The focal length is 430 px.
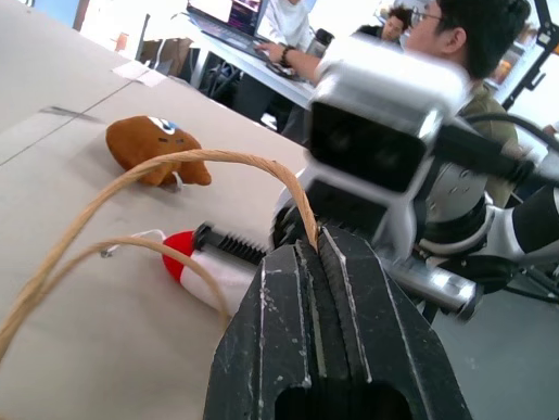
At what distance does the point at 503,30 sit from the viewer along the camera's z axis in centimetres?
89.9

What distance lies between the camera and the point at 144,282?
28.3cm

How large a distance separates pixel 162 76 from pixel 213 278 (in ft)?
1.644

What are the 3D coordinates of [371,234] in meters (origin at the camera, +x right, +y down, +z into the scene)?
(0.040, 0.011, 0.186)

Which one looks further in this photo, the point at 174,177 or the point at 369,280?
the point at 174,177

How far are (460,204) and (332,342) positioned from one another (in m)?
0.276

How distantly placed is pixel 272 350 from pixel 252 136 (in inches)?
23.90

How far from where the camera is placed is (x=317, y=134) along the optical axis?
0.535ft

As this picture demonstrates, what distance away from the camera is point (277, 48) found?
152.1cm

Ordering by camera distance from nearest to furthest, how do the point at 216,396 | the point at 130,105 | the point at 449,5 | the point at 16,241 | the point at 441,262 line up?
the point at 216,396, the point at 16,241, the point at 441,262, the point at 130,105, the point at 449,5

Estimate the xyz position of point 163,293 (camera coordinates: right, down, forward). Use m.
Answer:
(-0.078, 0.056, 0.283)

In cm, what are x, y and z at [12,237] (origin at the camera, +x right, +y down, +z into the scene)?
(-16.9, 1.7, 26.4)

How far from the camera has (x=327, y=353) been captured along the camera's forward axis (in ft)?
0.202

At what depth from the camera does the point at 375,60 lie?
152mm

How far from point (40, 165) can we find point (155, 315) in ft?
0.573

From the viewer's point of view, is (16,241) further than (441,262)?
No

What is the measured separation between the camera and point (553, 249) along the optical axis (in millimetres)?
325

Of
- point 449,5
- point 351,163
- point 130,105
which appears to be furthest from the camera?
point 449,5

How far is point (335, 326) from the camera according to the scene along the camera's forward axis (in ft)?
0.217

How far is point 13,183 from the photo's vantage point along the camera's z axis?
30.8cm

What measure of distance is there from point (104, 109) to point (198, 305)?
0.304 meters

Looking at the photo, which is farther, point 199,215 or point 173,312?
point 199,215

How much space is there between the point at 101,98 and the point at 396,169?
447mm
